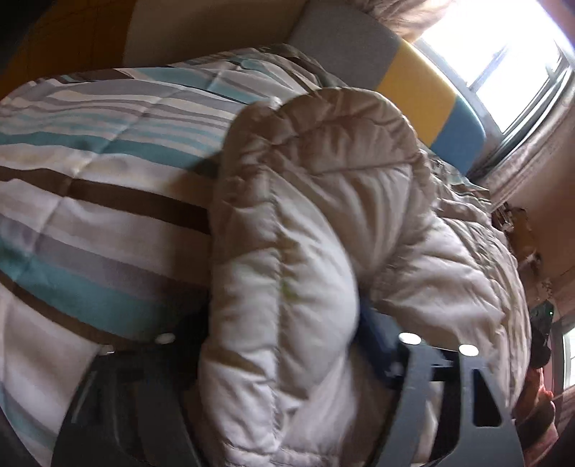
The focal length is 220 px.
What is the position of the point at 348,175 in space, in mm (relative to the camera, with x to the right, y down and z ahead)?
(30, -32, 106)

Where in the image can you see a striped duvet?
(89,187)

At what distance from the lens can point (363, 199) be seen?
0.107 metres

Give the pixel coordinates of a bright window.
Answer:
(503, 54)

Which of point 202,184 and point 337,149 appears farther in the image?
point 202,184

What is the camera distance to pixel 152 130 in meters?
0.153

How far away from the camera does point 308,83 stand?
1.584 ft

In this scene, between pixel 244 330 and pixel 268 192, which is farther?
pixel 268 192

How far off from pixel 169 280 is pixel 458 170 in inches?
51.66

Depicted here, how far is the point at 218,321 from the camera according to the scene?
0.069 meters

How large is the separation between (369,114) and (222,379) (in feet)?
0.434

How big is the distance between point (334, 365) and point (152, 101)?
0.912ft

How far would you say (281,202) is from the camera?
3.48 inches

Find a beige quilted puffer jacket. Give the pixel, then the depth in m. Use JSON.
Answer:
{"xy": [323, 201], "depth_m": 0.101}

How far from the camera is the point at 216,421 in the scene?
4.8 cm

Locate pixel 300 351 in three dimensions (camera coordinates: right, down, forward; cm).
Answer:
(0.4, 3.7, 6.7)

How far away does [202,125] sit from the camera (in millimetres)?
181

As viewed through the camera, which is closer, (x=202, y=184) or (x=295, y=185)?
(x=295, y=185)

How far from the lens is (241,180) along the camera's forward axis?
0.096m

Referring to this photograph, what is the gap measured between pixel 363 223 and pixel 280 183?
0.046 m
